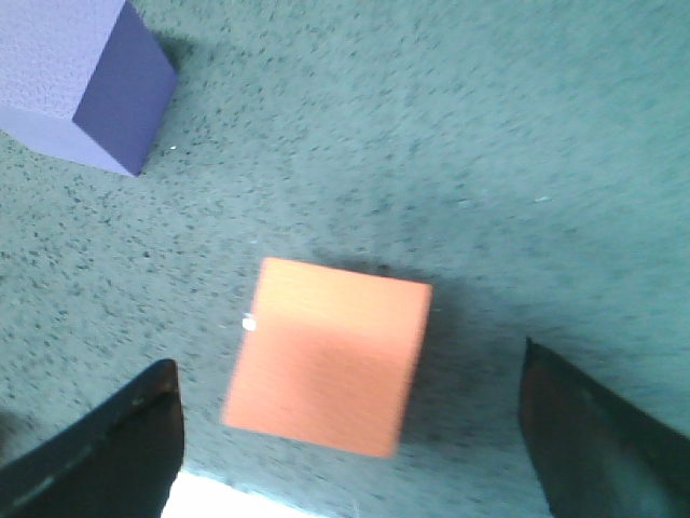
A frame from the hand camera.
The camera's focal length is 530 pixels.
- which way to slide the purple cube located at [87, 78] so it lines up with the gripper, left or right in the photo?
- right
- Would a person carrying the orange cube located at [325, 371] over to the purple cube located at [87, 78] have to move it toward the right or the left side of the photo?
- left
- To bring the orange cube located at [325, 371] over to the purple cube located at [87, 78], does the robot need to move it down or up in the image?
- up
